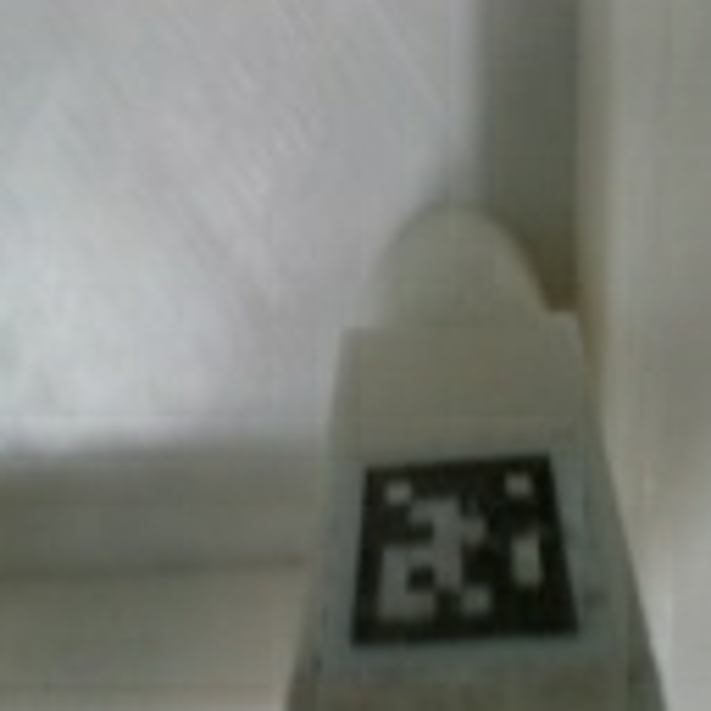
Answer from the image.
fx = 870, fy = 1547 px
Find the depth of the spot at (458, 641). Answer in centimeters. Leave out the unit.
6.9
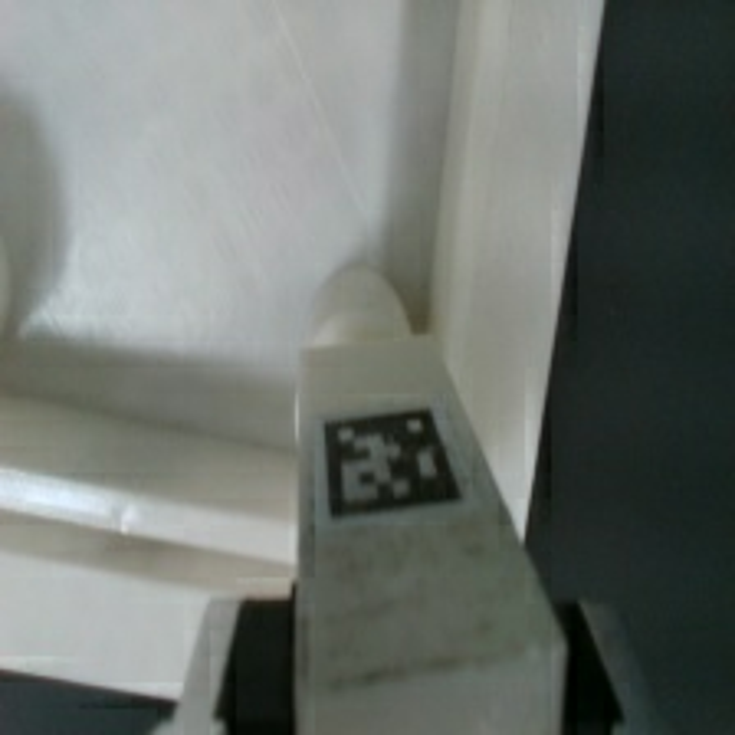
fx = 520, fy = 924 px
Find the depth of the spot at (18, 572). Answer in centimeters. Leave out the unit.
13.4
